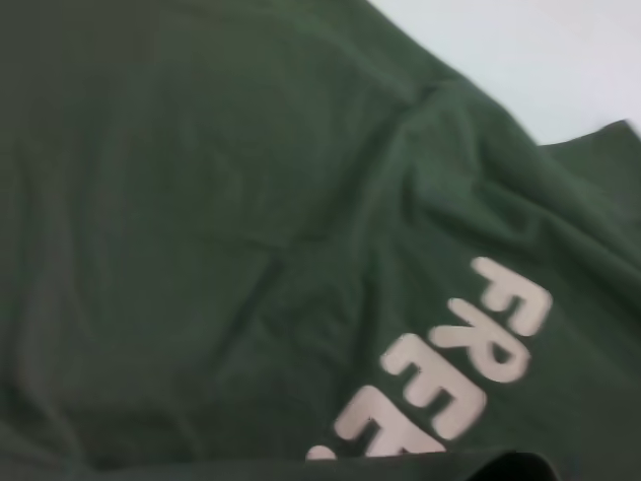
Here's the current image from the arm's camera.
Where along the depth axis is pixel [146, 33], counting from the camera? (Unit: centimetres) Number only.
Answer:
43.5
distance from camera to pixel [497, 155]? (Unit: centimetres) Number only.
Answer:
38.4
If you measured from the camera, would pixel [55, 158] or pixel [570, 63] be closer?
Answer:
pixel [55, 158]
